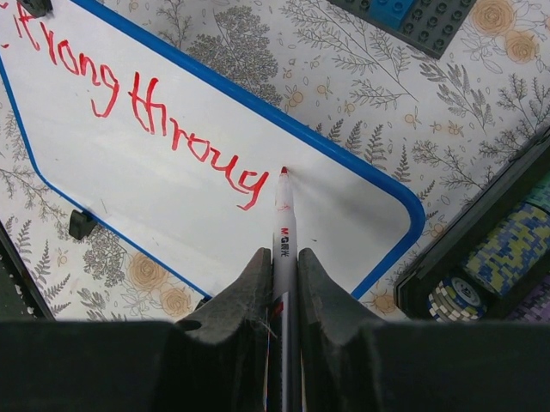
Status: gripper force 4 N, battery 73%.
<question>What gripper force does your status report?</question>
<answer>My status reports a gripper force of 4 N.</answer>
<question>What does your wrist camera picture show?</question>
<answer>It shows my dark gripper holding a marker against a whiteboard with red handwriting, lying on a floral-patterned surface with a studded plate and a case of round chips nearby.</answer>
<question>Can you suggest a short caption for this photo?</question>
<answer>A gripper writes on a blue-edged whiteboard with a red marker.</answer>
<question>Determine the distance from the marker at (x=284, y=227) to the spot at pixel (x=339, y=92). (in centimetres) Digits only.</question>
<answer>24.5</answer>
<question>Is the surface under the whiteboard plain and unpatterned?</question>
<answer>No, it has a floral pattern.</answer>
